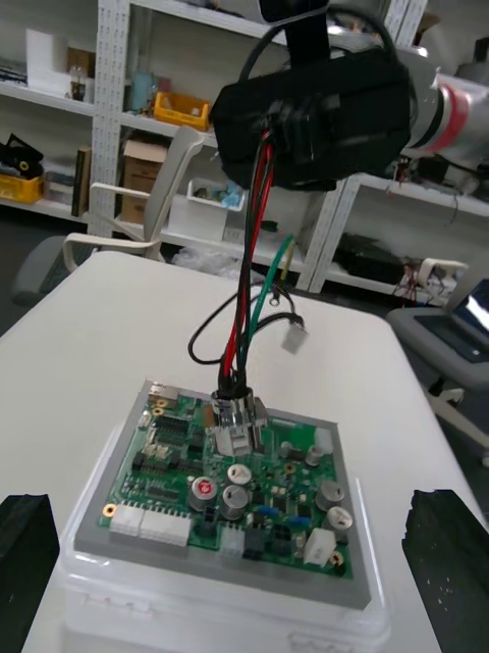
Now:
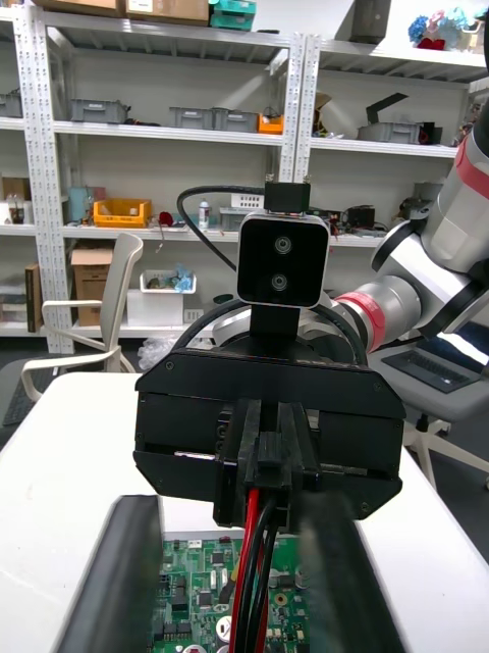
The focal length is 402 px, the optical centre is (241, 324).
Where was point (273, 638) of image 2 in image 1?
[277, 493]
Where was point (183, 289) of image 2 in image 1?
[230, 205]
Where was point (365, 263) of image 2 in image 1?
[424, 222]
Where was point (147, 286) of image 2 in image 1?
[194, 194]
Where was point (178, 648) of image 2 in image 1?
[190, 478]
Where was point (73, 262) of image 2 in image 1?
[126, 153]
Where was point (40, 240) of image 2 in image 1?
[97, 122]
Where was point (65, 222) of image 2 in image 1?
[125, 109]
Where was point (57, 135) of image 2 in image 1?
[132, 7]
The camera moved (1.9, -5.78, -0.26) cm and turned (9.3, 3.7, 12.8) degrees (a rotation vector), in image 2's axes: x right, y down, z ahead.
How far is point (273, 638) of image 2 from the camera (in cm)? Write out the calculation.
Match in image 1: (277, 493)
Lens distortion: small
With the camera's turn undone = (277, 493) rotated by (-9.3, -3.7, -12.8) degrees = (300, 563)
Parallax in y = 563 - 638 = -75 px
Pixels from centre = 563 - 324 = 239 px
Depth = (focal length × move down - pixels from centre × move ahead) / parallax = (402 × (-5.78) - 239 × (-0.26)) / (-75) = (-2323.56 - (-62.14)) / (-75) = -2261.42 / (-75) = 30.2 cm
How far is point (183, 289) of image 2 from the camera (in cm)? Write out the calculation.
Match in image 1: (230, 205)
Lens distortion: small
With the camera's turn undone = (230, 205) rotated by (-9.3, -3.7, -12.8) degrees = (187, 280)
Parallax in y = 280 - 289 = -9 px, too small to triangulate
Estimated depth ≈ 266.0 cm
